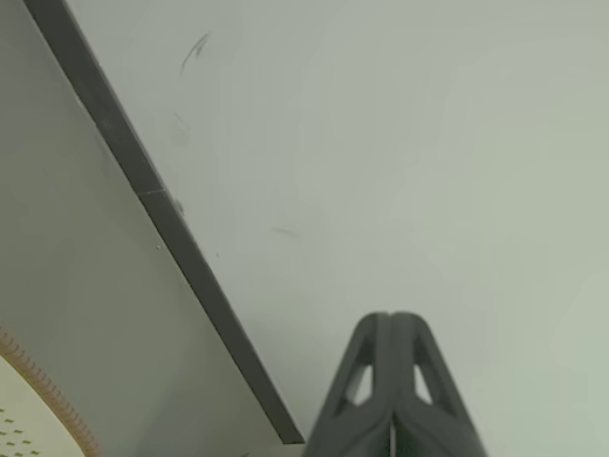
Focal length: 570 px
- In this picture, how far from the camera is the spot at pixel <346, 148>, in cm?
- Its depth is about 76.5 cm.
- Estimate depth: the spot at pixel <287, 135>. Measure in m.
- Approximately 0.774 m.
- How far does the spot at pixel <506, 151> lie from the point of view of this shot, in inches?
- Maybe 28.2 in.
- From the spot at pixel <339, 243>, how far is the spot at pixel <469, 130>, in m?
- roughly 0.243 m
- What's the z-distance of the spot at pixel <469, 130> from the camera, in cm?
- I'd say 71.6 cm.
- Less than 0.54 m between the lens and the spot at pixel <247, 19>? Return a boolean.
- false
